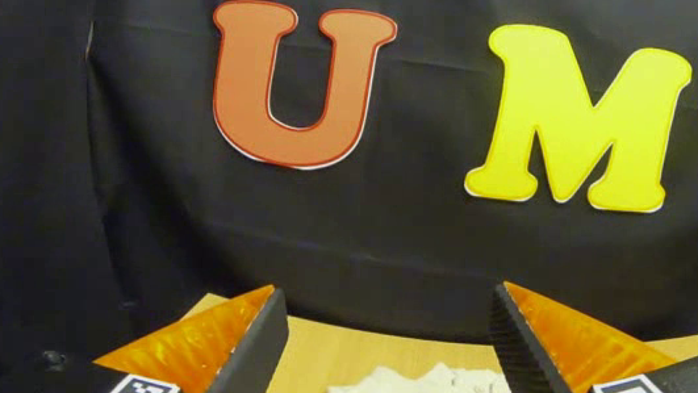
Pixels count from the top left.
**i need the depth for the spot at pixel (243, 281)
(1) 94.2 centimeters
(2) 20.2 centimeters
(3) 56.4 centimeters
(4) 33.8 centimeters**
3

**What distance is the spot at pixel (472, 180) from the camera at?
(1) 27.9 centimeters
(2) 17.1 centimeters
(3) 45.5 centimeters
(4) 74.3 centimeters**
3

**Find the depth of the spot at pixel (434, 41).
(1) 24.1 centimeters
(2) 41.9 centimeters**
2

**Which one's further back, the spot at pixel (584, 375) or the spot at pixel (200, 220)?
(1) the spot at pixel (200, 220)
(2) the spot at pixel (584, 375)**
1

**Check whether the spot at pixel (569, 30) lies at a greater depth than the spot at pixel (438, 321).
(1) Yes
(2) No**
2

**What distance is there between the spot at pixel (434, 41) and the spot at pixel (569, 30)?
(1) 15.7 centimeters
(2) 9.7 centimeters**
1

